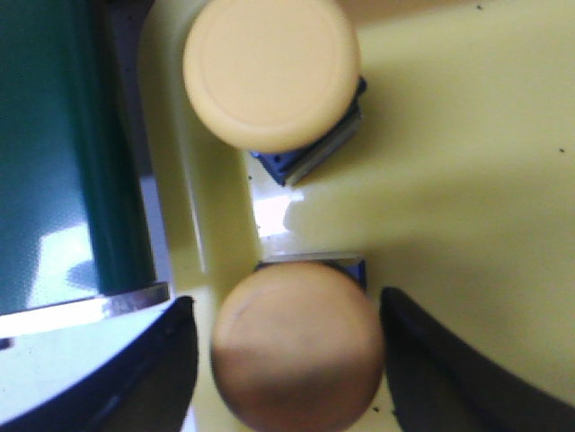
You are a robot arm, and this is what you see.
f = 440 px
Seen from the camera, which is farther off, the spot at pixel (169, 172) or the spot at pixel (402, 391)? the spot at pixel (169, 172)
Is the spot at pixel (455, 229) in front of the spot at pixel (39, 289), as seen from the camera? no
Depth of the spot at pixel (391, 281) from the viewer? about 16.6 cm
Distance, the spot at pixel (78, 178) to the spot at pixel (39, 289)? about 2.8 cm
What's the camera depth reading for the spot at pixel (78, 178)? about 10.9 cm
